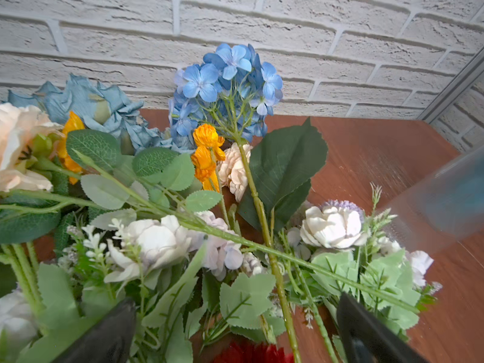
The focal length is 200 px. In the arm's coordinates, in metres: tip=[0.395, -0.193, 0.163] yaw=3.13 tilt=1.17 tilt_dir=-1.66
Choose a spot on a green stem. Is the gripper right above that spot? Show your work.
Green stem: pixel (259, 206)
Where the gripper would land: (210, 340)
Gap right in the image ≈ 0.045 m
Gap up in the image ≈ 0.120 m
Image right, in the arm's axes = (cos(yaw), sin(yaw)) = (cos(3.13), sin(3.13)) = (-1.000, 0.012)
Image up, in the arm's axes = (-sin(yaw), cos(yaw)) = (-0.012, -1.000)
Move = gap right * image right + gap up * image up = 0.045 * (-1.000, 0.012) + 0.120 * (-0.012, -1.000) = (-0.046, -0.119) m
Target = tip + move = (0.395, -0.193) + (-0.046, -0.119) = (0.349, -0.312) m
Length of the move = sqrt((-0.046)^2 + (-0.119)^2) = 0.128 m
Lined up (within 0.02 m)? 0.128 >= 0.02, so no
